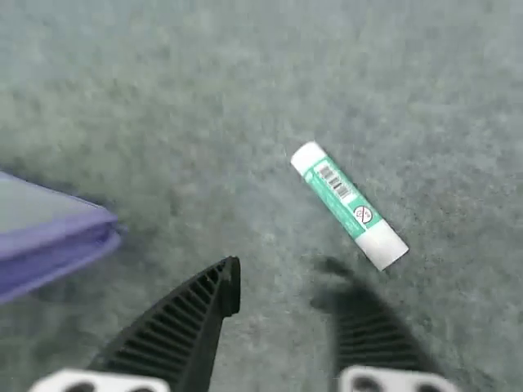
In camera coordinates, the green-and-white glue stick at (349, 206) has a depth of 205 millimetres.
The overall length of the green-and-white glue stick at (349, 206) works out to 84 millimetres.
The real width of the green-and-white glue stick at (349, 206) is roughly 19 millimetres.
